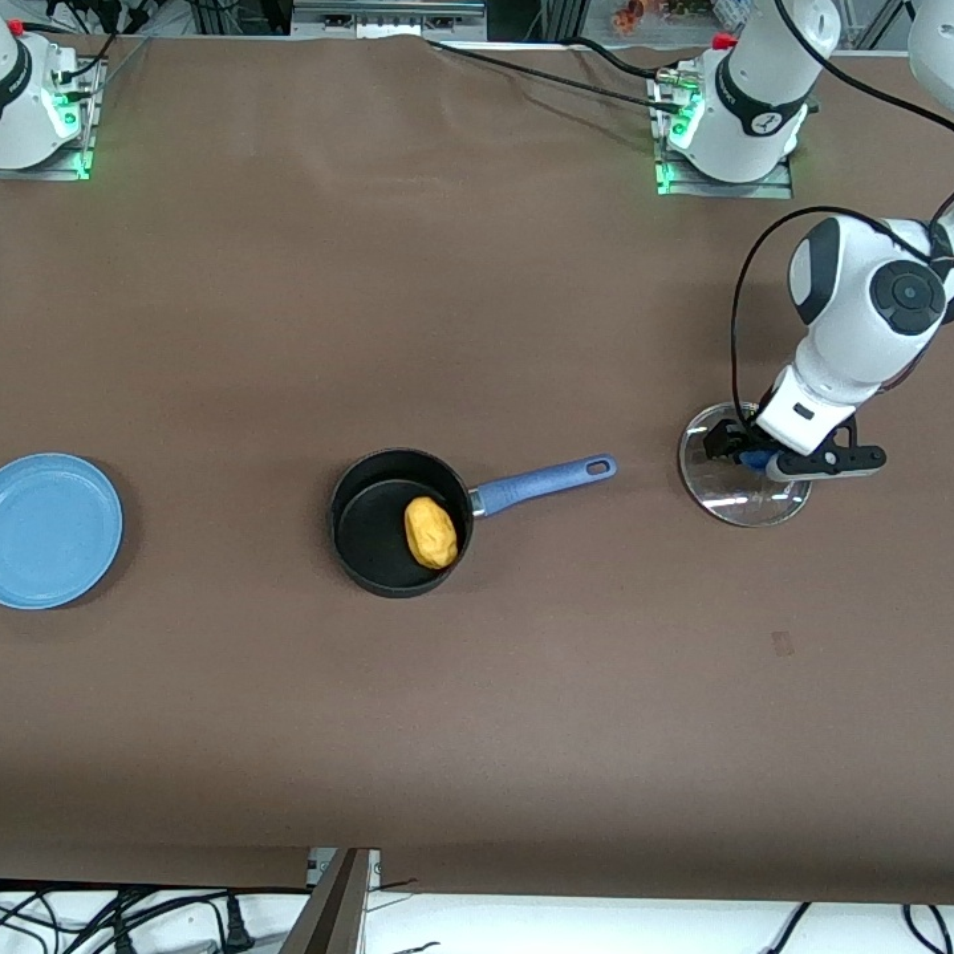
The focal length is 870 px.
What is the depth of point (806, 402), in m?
0.880
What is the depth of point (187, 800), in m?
0.983
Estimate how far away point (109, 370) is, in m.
1.157
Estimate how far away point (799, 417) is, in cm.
87.9
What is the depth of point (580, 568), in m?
1.069
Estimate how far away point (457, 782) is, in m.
0.992
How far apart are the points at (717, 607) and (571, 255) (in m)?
0.513
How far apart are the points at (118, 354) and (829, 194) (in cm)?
103.1
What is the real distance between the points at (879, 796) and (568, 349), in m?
0.646
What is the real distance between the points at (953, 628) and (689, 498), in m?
0.345
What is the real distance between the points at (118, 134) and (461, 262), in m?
0.541
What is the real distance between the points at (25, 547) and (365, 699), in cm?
45.9
